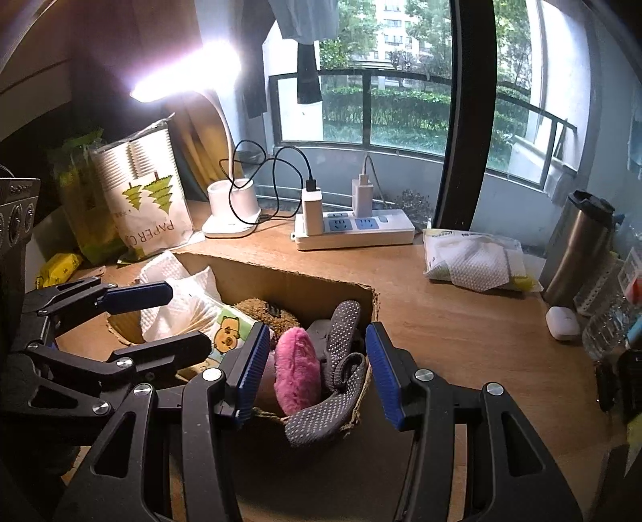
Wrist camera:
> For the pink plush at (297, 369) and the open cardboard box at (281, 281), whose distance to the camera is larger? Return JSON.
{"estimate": "open cardboard box"}
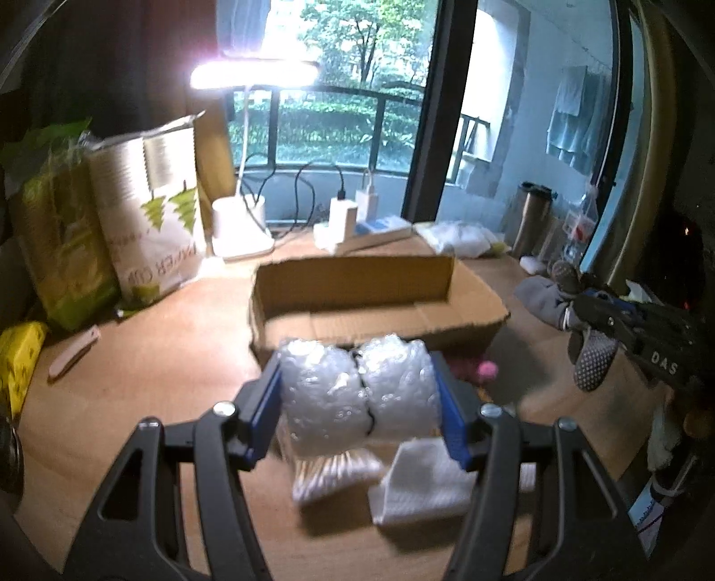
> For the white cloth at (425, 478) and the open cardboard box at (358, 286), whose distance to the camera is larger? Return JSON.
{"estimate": "open cardboard box"}
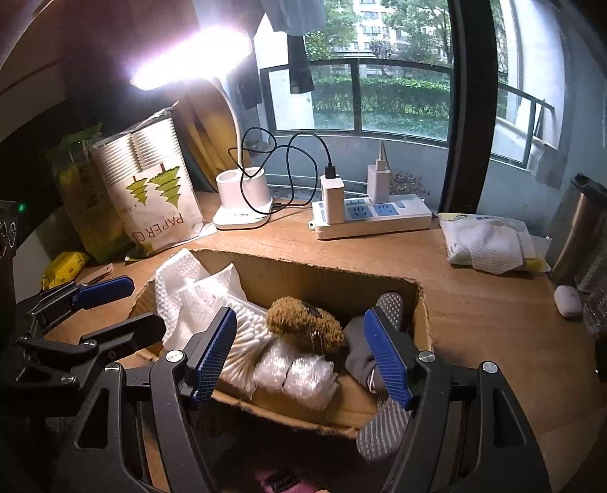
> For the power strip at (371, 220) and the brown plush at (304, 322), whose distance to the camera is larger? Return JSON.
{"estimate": "power strip"}
